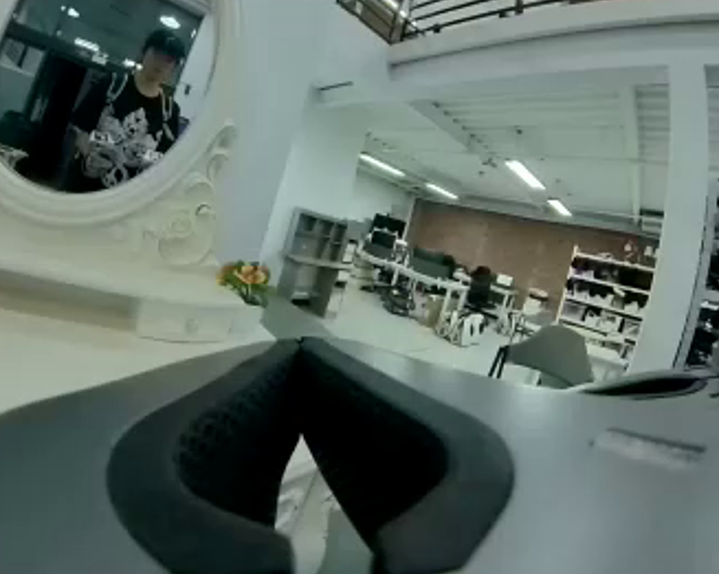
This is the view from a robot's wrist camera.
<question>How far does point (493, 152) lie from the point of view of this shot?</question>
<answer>About 13.5 ft</answer>
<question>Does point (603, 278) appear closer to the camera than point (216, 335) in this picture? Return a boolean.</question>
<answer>False</answer>
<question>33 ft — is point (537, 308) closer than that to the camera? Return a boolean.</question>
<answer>True</answer>
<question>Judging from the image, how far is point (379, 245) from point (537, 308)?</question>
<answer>About 10.1 ft</answer>
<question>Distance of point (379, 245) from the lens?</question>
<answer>About 18.4 ft</answer>
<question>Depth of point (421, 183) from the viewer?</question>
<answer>About 16.2 ft</answer>
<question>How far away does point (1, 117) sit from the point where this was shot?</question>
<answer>About 1.0 ft</answer>
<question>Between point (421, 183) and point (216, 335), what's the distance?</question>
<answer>About 15.7 ft</answer>
